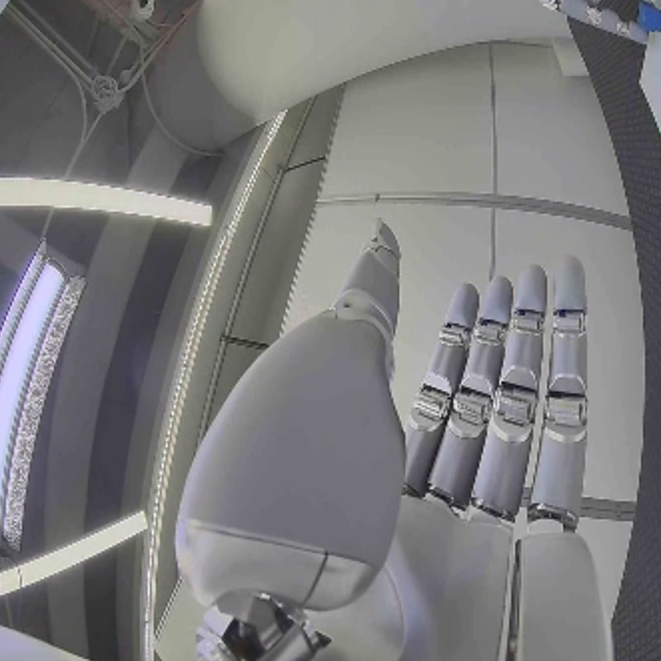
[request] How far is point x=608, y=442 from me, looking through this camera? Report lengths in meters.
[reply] 0.489 meters
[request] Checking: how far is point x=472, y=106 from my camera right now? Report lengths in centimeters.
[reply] 96.6 centimeters
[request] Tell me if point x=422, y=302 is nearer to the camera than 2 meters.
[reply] yes
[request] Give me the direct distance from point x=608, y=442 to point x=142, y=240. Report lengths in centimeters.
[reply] 248.1 centimeters
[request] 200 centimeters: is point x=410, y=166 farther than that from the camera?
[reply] no
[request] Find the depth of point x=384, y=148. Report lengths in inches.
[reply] 46.5 inches
